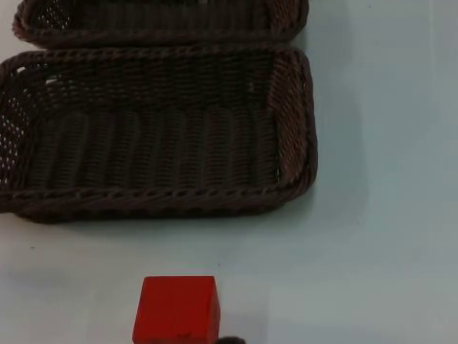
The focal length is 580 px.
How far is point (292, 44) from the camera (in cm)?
65.4
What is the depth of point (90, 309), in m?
0.45
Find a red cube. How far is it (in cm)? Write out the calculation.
Location: (179, 311)
Opposite edges: (135, 323), (218, 323)
Apparent span = 218 - 135 = 83 px
Real span ≈ 5.7 cm
Depth = focal length · real span / apparent span = 580 · 5.7 / 83 = 39.8 cm
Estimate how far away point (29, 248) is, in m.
0.49
